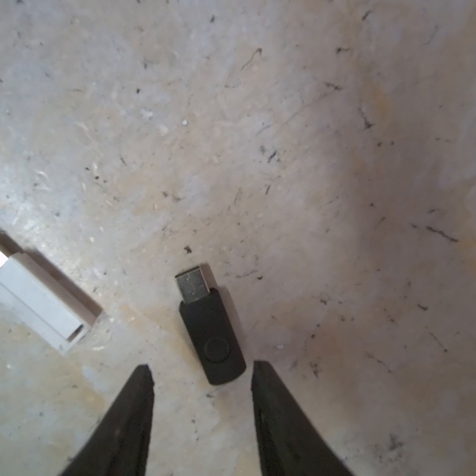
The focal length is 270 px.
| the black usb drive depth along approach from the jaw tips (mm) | 27 |
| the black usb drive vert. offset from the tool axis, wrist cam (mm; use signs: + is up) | 10 |
